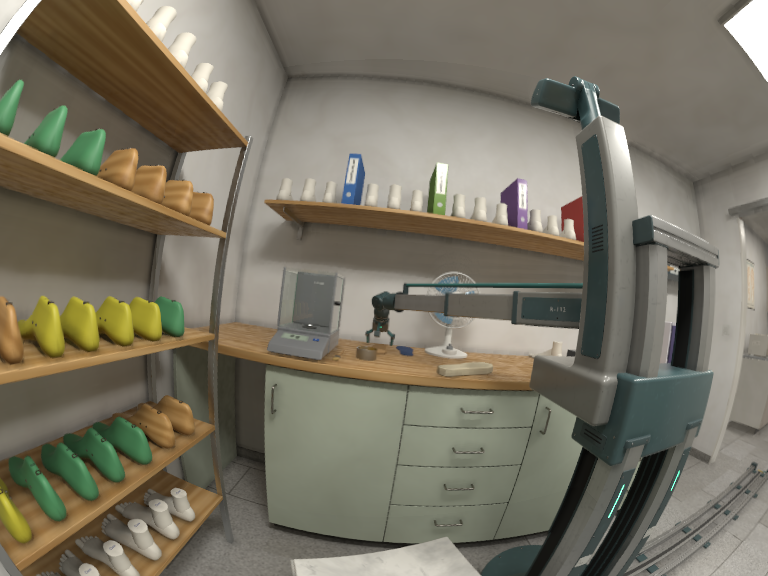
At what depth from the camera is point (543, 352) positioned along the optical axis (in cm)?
136.2

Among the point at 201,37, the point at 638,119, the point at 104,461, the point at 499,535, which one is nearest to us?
the point at 104,461

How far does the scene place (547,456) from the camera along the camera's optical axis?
2.999ft

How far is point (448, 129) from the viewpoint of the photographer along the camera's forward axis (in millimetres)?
1560

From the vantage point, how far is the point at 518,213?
4.011 feet

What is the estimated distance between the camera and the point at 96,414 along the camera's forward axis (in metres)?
0.525

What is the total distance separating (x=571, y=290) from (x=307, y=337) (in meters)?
1.510

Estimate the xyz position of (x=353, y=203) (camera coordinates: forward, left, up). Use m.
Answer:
(1.230, 0.133, 0.368)

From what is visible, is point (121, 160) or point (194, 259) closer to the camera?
point (121, 160)

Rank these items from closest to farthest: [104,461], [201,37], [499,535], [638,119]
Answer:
[104,461], [201,37], [499,535], [638,119]

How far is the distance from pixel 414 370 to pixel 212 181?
46.87 inches

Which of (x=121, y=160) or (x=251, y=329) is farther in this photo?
(x=251, y=329)

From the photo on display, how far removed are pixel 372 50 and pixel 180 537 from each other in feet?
7.833

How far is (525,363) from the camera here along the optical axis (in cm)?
125.9

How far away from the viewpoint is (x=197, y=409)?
43.30 inches

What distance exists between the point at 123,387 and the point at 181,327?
0.414 metres

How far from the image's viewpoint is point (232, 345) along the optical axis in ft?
3.099

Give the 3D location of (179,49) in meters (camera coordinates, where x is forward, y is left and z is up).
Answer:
(0.405, 0.491, 0.573)

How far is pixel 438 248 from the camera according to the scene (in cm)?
153.2

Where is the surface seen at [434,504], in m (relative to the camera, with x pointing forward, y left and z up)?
(0.910, -0.198, -0.848)

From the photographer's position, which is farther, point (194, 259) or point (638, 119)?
point (638, 119)

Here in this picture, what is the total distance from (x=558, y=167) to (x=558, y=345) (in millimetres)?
1141

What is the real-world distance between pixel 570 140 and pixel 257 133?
6.708 ft
